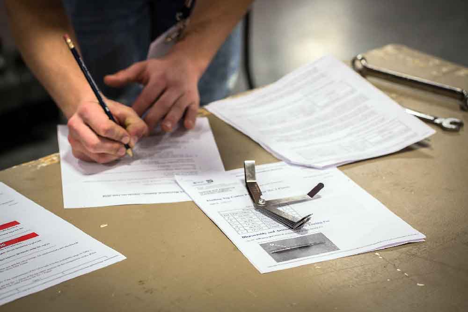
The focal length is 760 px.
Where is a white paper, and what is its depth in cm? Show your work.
Position in the image: (325, 227)
Edge pixels: (178, 182), (425, 236)
Size in pixels = sqrt((425 - 178)^2 + (236 - 182)^2) = 253 px
Real size: about 29.0 cm
Distance from the camera = focal length * real size / size in pixels = 760 * 29.0 / 253 = 87.1 cm
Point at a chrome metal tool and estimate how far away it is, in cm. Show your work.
Position in the image: (278, 202)
Edge pixels: (244, 177), (309, 219)
Size in pixels = sqrt((309 - 244)^2 + (219 - 177)^2) = 77 px
Real size: about 9.0 cm
Distance from the camera = focal length * real size / size in pixels = 760 * 9.0 / 77 = 88.8 cm
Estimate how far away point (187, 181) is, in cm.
92.8
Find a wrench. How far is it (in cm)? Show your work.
Position in the image: (438, 120)
Edge pixels: (405, 110), (461, 126)
Size in pixels = sqrt((461 - 405)^2 + (126 - 110)^2) = 58 px
Real size: about 8.4 cm
Distance from the camera = focal length * real size / size in pixels = 760 * 8.4 / 58 = 110.1 cm
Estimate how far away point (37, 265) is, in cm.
79.0
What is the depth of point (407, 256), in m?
0.82
